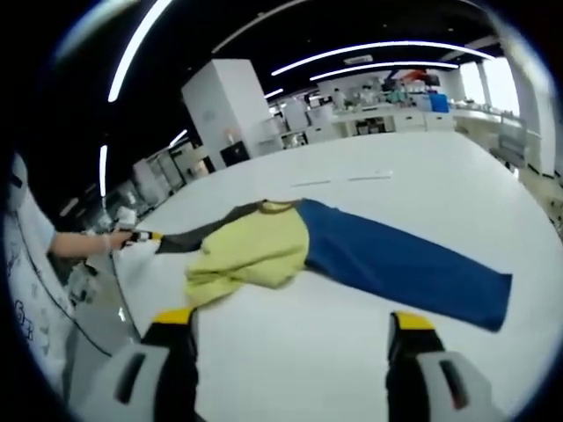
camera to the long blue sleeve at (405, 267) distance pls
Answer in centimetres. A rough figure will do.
20 centimetres from the camera.
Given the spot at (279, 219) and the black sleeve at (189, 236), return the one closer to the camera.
The nearer one is the spot at (279, 219).
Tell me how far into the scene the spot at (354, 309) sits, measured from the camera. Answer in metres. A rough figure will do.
Roughly 0.19 metres.
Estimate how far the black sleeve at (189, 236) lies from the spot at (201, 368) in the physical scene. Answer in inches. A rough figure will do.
About 18 inches apart.
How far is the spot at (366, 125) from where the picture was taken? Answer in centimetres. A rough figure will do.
Around 390 centimetres.
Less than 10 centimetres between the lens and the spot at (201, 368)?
No
